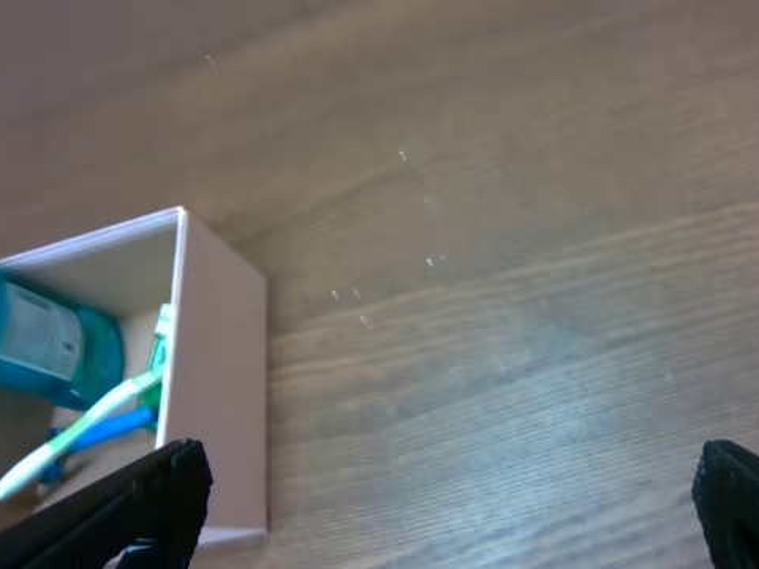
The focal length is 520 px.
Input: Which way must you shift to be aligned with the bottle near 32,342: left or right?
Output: To reach the bottle near 32,342, the hand has to go left.
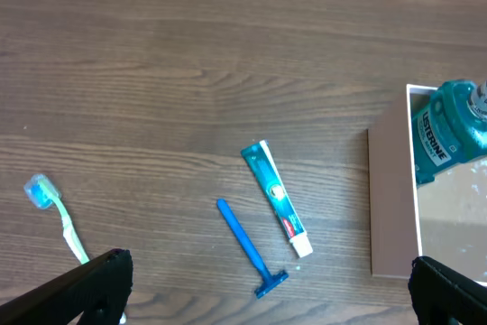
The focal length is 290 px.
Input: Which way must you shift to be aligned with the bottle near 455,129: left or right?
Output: To reach the bottle near 455,129, the hand has to go right.
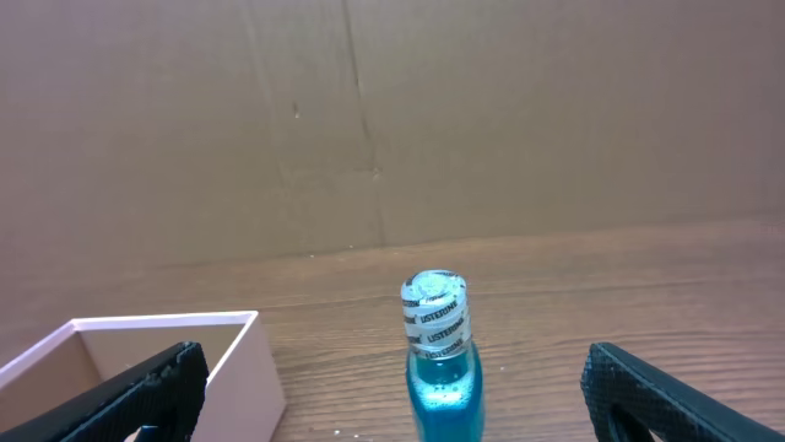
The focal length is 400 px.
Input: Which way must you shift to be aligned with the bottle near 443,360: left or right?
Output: To reach the bottle near 443,360, the hand has to go right.
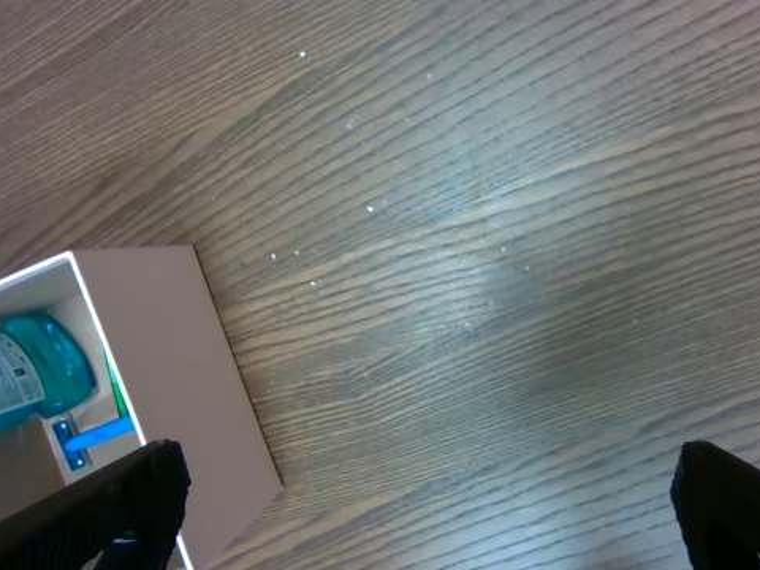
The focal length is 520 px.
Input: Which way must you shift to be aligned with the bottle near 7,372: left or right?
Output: To reach the bottle near 7,372, the hand has to go left.
